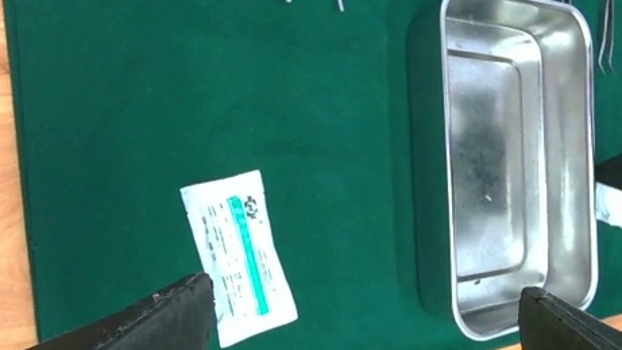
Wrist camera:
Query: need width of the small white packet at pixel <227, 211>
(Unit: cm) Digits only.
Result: 4.2
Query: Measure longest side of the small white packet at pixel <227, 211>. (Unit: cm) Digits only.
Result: 9.2
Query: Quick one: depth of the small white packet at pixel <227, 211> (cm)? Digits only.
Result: 30.0
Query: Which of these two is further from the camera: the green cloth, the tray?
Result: tray
